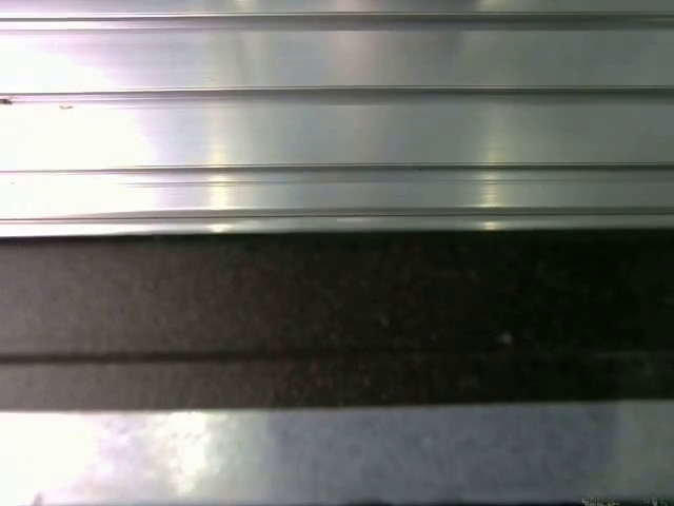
[request] What's the depth to pixel (454, 269)? Round it. Spell it out.
[reply] twenty-one centimetres
[request] What's the depth to pixel (410, 166)? Round it. Spell it out.
[reply] twenty-two centimetres
[request] What's the depth to pixel (453, 261)? Round it. Spell it out.
[reply] twenty-one centimetres
[request] What's the depth to pixel (642, 76)? Round it. Spell it out.
[reply] twenty-one centimetres
[request] What's the depth to pixel (283, 37)? Round it. Spell it out.
[reply] twenty-one centimetres
[request] What's the depth to pixel (591, 36)? Round it. Spell it out.
[reply] twenty-one centimetres
[request] What distance separates pixel (454, 269) from pixel (283, 37)? Round it. Spell it out.
[reply] fifteen centimetres
